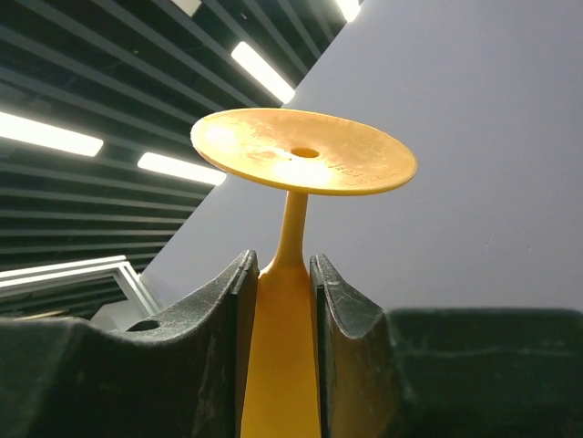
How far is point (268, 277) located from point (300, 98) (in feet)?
1.860

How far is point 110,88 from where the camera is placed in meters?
1.857

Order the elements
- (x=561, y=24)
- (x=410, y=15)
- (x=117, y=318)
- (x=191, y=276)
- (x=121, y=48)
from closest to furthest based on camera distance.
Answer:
(x=561, y=24)
(x=410, y=15)
(x=191, y=276)
(x=121, y=48)
(x=117, y=318)

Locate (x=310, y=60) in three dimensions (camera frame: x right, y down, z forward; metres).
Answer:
(0.094, -1.230, 2.823)

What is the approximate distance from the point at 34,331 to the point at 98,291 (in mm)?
3780

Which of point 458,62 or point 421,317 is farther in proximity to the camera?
point 458,62

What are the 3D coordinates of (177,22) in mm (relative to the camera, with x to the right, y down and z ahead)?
(-622, -996, 1824)

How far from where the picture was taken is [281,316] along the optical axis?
147mm

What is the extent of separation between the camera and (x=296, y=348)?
0.480 ft

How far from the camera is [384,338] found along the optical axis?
4.2 cm

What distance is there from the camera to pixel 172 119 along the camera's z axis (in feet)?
7.593

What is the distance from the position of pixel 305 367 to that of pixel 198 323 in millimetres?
85

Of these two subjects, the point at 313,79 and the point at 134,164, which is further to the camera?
the point at 134,164

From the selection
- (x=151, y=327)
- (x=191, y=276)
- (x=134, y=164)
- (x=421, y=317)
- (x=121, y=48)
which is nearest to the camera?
(x=421, y=317)

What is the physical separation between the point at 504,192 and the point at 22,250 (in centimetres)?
268.6

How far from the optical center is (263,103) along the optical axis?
2.829 meters

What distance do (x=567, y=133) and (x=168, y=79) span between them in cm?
200.8

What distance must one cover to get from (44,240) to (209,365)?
2797 mm

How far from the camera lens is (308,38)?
8.481ft

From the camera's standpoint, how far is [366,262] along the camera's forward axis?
598 millimetres

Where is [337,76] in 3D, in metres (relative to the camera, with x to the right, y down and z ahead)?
(0.069, -0.245, 0.625)

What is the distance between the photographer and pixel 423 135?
22.06 inches

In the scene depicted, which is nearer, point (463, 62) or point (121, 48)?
point (463, 62)
